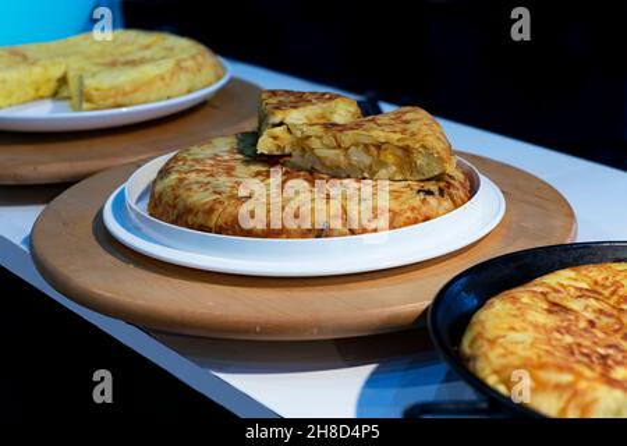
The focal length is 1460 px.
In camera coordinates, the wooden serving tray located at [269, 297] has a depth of 97.7 centimetres.
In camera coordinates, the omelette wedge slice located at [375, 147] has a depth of 111.1 centimetres.
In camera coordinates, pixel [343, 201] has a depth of 103.8 centimetres.
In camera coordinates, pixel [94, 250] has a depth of 106.5 centimetres.
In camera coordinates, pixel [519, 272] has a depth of 96.4 centimetres.
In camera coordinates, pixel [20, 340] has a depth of 135.1 centimetres.
